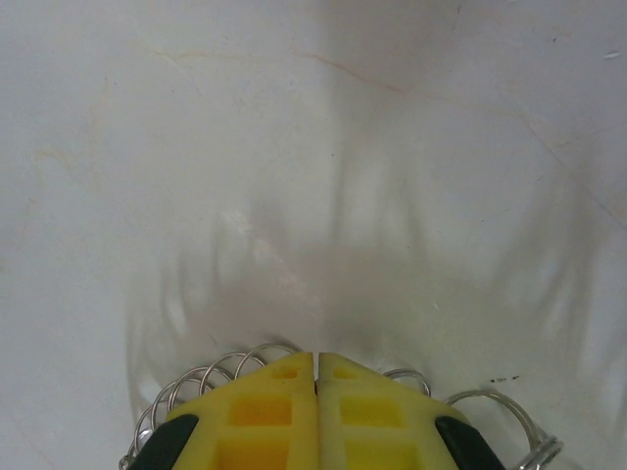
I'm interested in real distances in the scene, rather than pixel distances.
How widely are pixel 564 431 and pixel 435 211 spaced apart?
0.06m

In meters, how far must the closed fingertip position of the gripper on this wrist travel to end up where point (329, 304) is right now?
0.02

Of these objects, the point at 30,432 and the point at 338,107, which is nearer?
the point at 338,107

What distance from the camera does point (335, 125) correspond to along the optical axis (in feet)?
0.32

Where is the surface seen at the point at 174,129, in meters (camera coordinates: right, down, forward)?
(-0.040, -0.031, 0.112)

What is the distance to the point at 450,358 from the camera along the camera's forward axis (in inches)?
3.94

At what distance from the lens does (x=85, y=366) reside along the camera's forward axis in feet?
0.48

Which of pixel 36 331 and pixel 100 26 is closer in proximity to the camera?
pixel 100 26

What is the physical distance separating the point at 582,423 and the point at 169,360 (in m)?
0.12

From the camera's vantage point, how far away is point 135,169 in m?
0.12

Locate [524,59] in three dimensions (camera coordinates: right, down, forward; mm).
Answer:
(46, -38, 82)

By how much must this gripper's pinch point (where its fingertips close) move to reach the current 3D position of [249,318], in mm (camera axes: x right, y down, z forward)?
(-20, -8, 23)

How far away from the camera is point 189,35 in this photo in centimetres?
10.5

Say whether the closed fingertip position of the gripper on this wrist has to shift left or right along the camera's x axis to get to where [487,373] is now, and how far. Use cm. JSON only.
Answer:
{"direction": "right", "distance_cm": 4.4}

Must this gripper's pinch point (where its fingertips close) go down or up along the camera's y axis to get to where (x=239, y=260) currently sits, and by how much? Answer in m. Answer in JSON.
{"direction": "up", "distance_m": 0.026}

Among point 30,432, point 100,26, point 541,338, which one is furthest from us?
point 30,432

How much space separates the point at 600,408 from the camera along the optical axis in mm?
91

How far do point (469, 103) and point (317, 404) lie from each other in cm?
7.2

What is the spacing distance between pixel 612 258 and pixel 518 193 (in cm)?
2.4

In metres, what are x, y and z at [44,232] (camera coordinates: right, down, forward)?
(-0.097, -0.001, 0.138)

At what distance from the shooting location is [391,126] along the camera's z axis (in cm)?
9.3

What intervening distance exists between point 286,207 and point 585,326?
78 mm

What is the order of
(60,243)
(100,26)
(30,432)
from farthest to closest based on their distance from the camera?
(30,432), (60,243), (100,26)

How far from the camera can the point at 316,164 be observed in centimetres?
10.1

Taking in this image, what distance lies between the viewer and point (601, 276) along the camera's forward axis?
8.5 cm

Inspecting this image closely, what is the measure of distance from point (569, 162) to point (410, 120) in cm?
3.5
